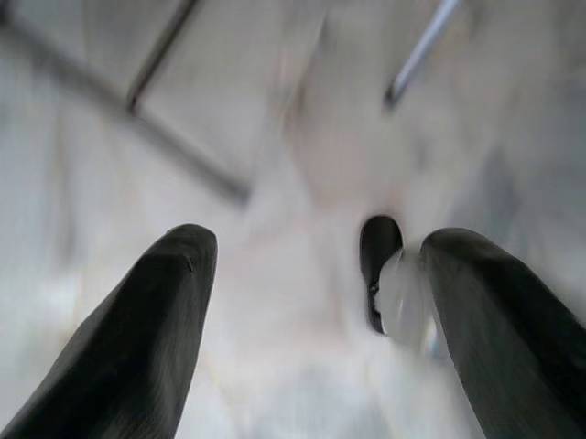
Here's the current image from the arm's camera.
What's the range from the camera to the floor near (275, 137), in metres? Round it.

Approx. 0.65 m

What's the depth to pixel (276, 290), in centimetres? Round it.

Approx. 63 cm

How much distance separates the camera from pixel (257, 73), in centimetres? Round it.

Approx. 66 cm

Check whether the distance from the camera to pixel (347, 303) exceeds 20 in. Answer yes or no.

Yes

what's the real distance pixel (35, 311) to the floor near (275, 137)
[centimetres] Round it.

Approx. 53 cm

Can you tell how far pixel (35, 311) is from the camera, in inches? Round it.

Approx. 26 in

